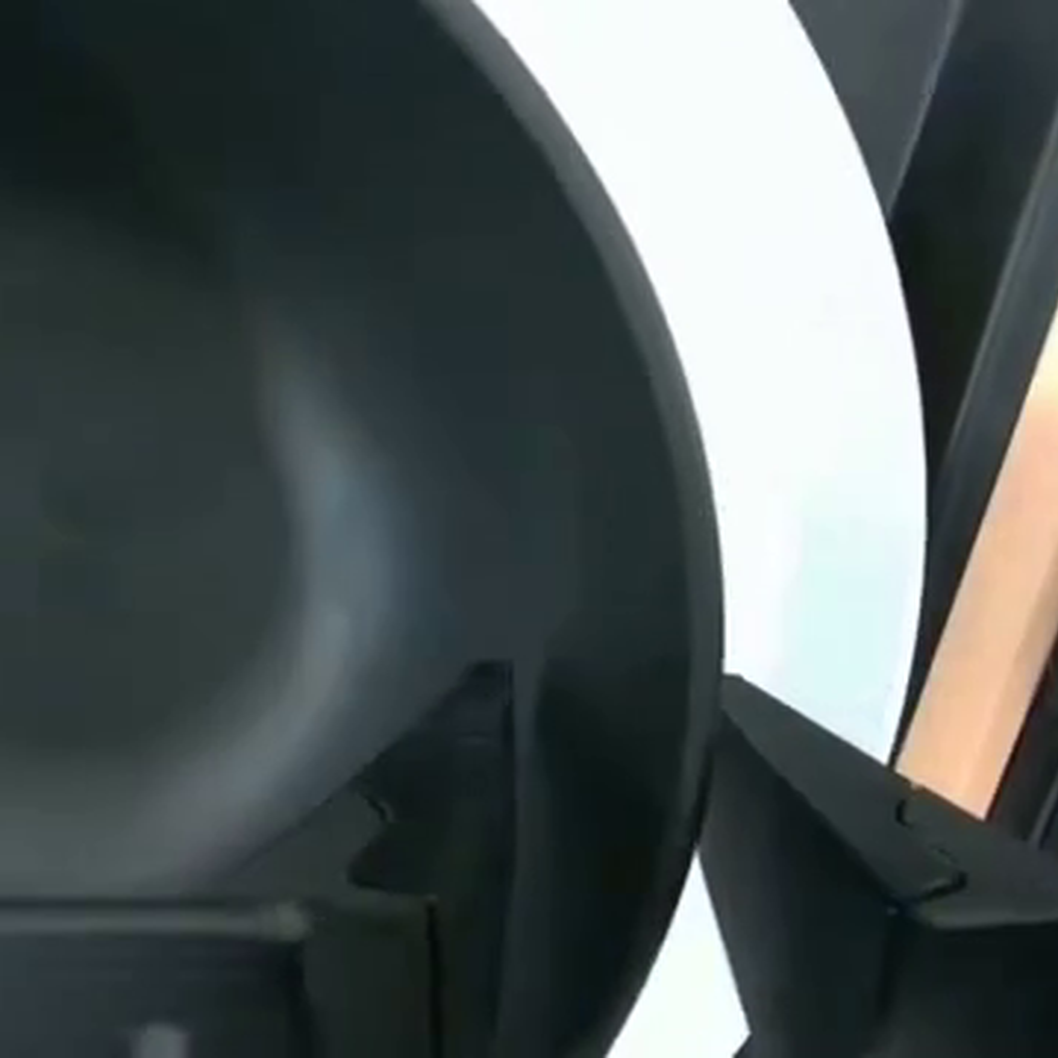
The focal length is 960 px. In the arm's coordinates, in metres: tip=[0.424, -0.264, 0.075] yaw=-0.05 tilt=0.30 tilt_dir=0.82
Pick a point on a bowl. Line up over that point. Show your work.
Bowl: pixel (13, 501)
Where the gripper would land: (604, 704)
Error right in the picture: about -0.075 m
Error up in the picture: about 0.021 m
Picture right, in the arm's axes = (cos(yaw), sin(yaw)) = (cos(-0.05), sin(-0.05)) = (0.999, -0.050)
Picture up, in the arm's axes = (-sin(yaw), cos(yaw)) = (0.050, 0.999)
Move = error right * picture right + error up * picture up = -0.075 * (0.999, -0.050) + 0.021 * (0.050, 0.999) = (-0.074, 0.025) m
Target = tip + move = (0.424, -0.264) + (-0.074, 0.025) = (0.350, -0.239) m
Distance to move = sqrt((-0.074)^2 + 0.025^2) = 0.078 m
Already lined up (within 0.02 m)? 0.078 >= 0.02, so no
